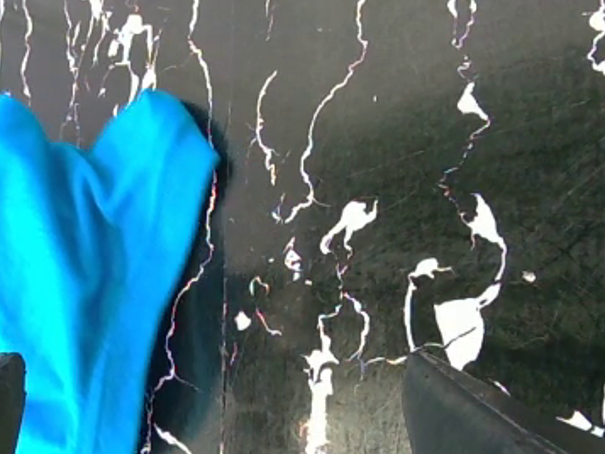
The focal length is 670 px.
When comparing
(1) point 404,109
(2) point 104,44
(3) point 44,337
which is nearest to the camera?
(1) point 404,109

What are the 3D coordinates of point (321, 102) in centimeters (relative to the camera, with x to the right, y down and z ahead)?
(0.5, -4.0, 22.4)

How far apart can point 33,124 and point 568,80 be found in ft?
0.631

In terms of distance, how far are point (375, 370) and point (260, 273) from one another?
0.182 feet

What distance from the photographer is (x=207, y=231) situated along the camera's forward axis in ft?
0.816

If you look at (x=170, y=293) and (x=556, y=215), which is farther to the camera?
(x=170, y=293)

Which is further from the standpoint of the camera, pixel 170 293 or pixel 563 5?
pixel 170 293

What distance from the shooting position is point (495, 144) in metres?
0.186

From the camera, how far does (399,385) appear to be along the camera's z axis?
192mm

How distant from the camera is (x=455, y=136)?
0.635ft

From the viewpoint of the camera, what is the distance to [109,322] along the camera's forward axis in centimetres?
24.5

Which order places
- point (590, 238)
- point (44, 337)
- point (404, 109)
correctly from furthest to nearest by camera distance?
point (44, 337) > point (404, 109) > point (590, 238)

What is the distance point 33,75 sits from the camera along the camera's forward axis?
1.133ft

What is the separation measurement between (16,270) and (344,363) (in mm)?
129

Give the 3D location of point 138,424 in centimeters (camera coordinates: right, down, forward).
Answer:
(-6.3, 7.6, 24.4)

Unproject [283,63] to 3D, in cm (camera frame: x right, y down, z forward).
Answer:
(-0.7, -5.6, 23.7)

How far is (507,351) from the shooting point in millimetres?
175

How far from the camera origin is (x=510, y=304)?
17.7cm

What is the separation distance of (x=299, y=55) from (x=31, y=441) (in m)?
0.177

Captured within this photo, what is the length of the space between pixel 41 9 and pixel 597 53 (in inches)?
11.12

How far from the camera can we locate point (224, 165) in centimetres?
24.8

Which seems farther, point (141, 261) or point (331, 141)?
point (141, 261)

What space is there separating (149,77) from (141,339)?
0.113m
